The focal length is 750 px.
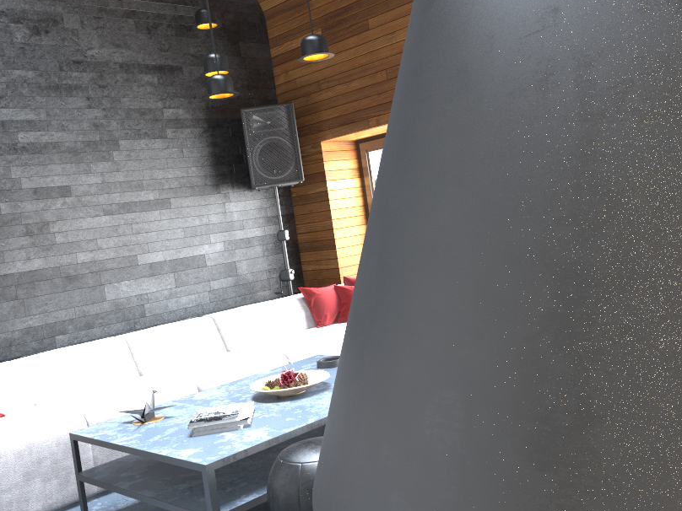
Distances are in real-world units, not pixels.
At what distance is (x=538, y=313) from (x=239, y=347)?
4928 millimetres

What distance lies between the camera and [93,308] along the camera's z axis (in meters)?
5.65

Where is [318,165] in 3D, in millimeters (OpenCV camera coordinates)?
(-204, -819, 6788)

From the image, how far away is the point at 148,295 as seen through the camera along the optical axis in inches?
236

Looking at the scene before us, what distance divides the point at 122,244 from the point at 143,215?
0.30 meters

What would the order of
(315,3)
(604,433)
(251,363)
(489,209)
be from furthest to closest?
(315,3) → (251,363) → (489,209) → (604,433)

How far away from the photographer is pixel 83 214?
18.5 ft

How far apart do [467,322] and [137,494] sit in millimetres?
2871

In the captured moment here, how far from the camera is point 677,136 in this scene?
0.46 meters

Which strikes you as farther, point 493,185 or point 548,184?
point 493,185

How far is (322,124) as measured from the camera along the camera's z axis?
21.9 feet

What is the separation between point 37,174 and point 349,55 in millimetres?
2701

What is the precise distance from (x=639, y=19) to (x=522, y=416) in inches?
10.9

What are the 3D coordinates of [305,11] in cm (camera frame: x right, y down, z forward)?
(-32, -219, 664)

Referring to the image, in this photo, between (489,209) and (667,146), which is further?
(489,209)

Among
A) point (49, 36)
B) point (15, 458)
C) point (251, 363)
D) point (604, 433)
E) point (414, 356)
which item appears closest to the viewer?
point (604, 433)

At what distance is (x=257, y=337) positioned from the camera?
5454mm

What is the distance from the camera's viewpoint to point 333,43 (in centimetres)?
645

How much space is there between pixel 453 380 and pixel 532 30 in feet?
0.89

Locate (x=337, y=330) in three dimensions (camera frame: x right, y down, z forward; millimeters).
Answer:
(-28, 548, 5465)

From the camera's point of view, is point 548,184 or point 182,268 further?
point 182,268

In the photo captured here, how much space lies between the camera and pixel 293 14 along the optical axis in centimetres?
675

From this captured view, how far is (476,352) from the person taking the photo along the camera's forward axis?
21.5 inches
